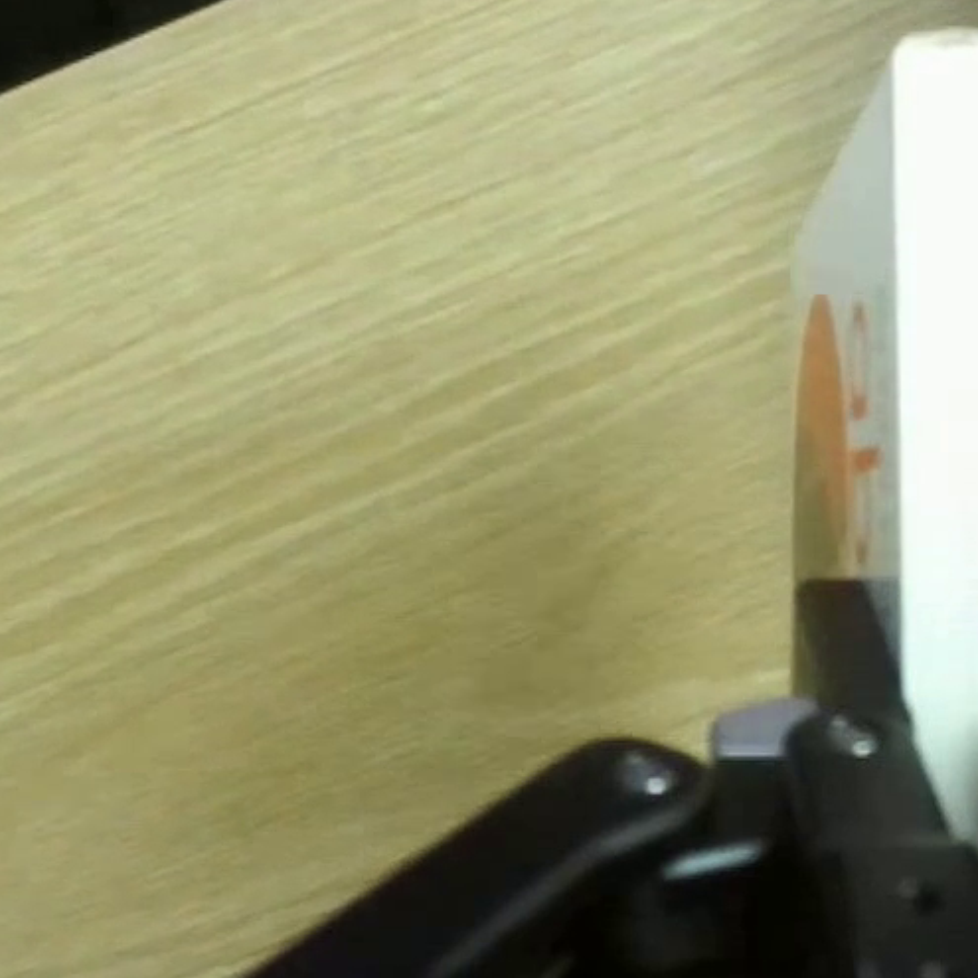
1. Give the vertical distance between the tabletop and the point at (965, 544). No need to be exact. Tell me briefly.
Its height is 145mm.
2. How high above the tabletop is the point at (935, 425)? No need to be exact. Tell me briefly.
Its height is 145mm.
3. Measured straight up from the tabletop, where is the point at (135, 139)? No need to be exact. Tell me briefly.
Its height is 0mm.
